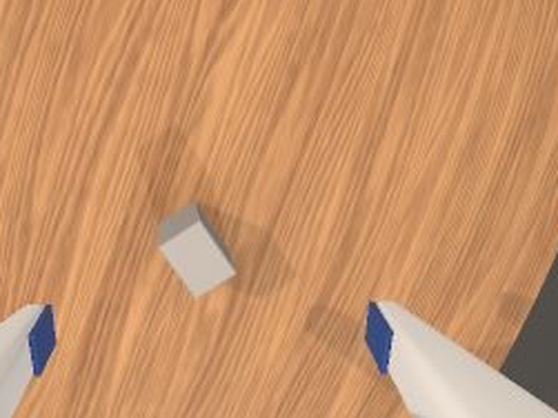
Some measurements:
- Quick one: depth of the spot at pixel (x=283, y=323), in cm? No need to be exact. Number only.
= 30
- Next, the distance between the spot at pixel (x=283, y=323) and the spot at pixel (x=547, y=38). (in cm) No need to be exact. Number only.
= 22
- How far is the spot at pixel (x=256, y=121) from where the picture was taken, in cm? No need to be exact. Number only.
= 27
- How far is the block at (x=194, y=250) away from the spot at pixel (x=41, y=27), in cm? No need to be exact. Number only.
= 13
